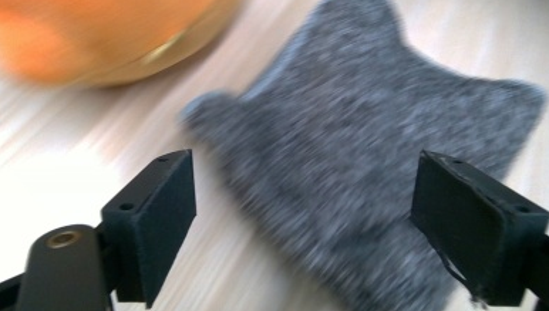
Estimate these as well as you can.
Distance from camera to the cloth located at x=374, y=159 minus distance to the plush located at x=96, y=26: what is it? 4.0 cm
Distance from camera to pixel x=410, y=64 minus distance to pixel x=134, y=230: what is it? 11.0 cm
From the camera's point of view, is pixel x=96, y=129 more than 30 cm away? Yes or no? No
Tell me how far into the scene pixel x=124, y=139 sits, measured from the camera. 15.4 cm
Find the real distance, not the image one, between the cloth located at x=374, y=159 and the plush located at x=96, y=26. 13.2 cm
